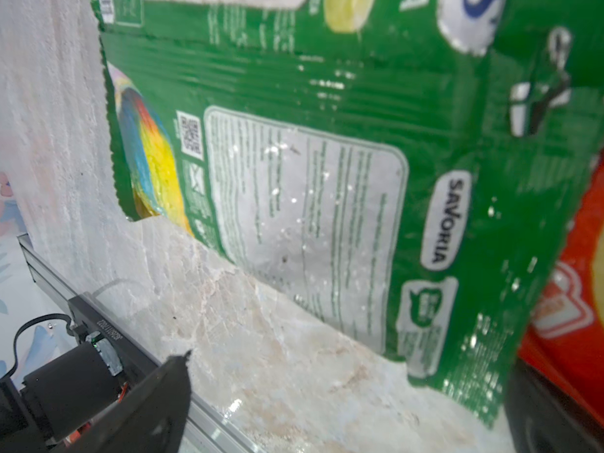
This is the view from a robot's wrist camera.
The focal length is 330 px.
1. How does the arm need to move the fingertips, in the gripper frame, to reach the green packet at (358, 117)?
0.003m to the right, 0.069m up, 0.005m forward
